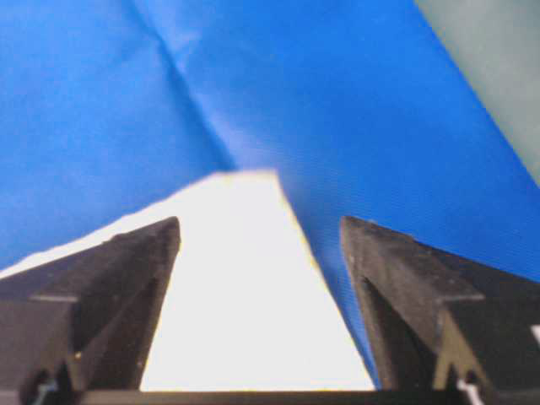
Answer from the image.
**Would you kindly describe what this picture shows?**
Two dark gripper fingers are spread apart in front of a bright white, flat-looking item with a pointed corner, against a creased blue cloth with a pale grey-green surface in the top right corner.

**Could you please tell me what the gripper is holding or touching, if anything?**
The gripper's fingers are open and don't appear to be gripping anything.

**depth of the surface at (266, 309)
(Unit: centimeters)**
Roughly 25.4 centimetres.

